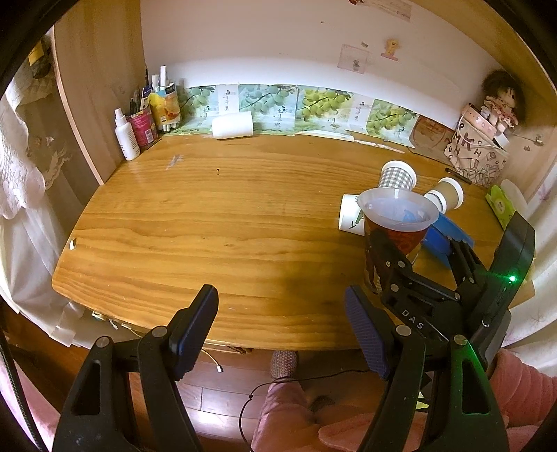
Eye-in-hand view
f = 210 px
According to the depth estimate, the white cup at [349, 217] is 0.273 metres from the camera.
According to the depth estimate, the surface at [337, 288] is 0.261 metres from the camera.
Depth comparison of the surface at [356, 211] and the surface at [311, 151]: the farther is the surface at [311, 151].
